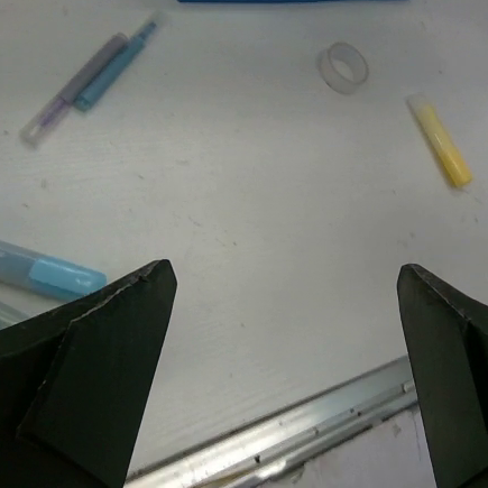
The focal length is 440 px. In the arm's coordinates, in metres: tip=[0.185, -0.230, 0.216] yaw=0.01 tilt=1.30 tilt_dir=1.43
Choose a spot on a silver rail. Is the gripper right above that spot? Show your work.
Silver rail: pixel (320, 421)
Going straight down, the gripper lands at: (159, 337)
Error right in the picture ≈ 0.132 m
Error up in the picture ≈ -0.056 m
Picture right, in the arm's axes = (cos(yaw), sin(yaw)) = (cos(0.01), sin(0.01)) = (1.000, 0.010)
Picture up, in the arm's axes = (-sin(yaw), cos(yaw)) = (-0.010, 1.000)
Move = error right × picture right + error up × picture up = 0.132 × (1.000, 0.010) + (-0.056) × (-0.010, 1.000) = (0.133, -0.055) m
Goal = tip + move = (0.185, -0.230) + (0.133, -0.055) = (0.318, -0.285) m
Distance to move = √(0.133² + (-0.055)²) = 0.144 m
Lined up (within 0.02 m)? 0.144 ≥ 0.02, so no
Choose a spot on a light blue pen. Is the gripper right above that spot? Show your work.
Light blue pen: pixel (29, 266)
Going straight down, the gripper lands at: (159, 337)
Error right in the picture ≈ -0.089 m
Error up in the picture ≈ 0.037 m
Picture right, in the arm's axes = (cos(yaw), sin(yaw)) = (cos(0.01), sin(0.01)) = (1.000, 0.010)
Picture up, in the arm's axes = (-sin(yaw), cos(yaw)) = (-0.010, 1.000)
Move = error right × picture right + error up × picture up = -0.089 × (1.000, 0.010) + 0.037 × (-0.010, 1.000) = (-0.089, 0.036) m
Goal = tip + move = (0.185, -0.230) + (-0.089, 0.036) = (0.096, -0.194) m
Distance to move = √((-0.089)² + 0.036²) = 0.096 m
Lined up (within 0.02 m)? 0.096 ≥ 0.02, so no
